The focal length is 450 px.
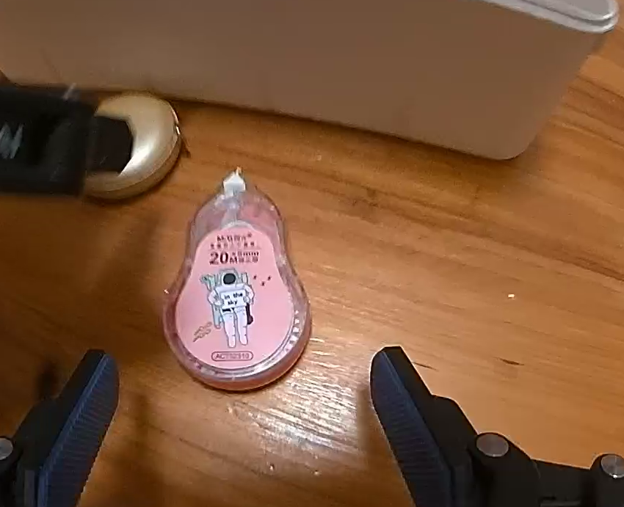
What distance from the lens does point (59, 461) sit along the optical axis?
7.0 centimetres

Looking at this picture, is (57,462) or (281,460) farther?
(281,460)

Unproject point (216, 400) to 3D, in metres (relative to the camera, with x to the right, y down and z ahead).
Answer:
(-0.030, 0.049, 0.142)

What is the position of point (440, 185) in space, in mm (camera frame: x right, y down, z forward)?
(53, -27, 179)

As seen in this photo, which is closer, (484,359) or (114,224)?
(484,359)

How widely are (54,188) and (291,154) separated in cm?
12.4

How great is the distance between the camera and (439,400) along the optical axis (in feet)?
0.317

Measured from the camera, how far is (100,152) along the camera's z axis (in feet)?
0.368

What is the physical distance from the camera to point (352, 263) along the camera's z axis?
0.164m

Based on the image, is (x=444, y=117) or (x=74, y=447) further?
(x=444, y=117)

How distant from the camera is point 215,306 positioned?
138 mm

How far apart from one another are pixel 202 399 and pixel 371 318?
0.207ft

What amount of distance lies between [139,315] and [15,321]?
5.5cm

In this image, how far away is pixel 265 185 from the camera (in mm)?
178

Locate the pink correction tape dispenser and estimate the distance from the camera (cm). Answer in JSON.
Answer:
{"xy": [236, 296], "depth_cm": 14.0}

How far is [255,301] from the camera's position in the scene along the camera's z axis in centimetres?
13.9

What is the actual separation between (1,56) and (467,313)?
0.256 meters

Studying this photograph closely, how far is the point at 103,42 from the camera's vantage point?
16.6 cm
